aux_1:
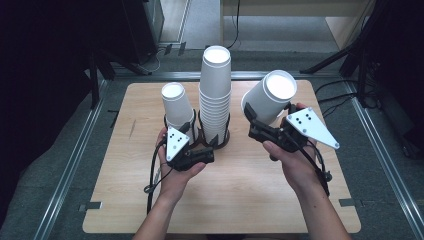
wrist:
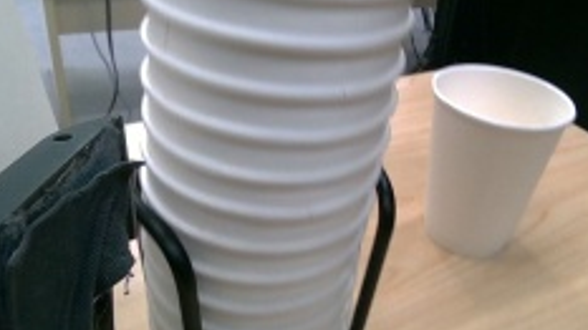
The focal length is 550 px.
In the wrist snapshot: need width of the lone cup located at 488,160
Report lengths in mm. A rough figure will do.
70 mm

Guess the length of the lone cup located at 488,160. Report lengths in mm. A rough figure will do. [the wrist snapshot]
125 mm

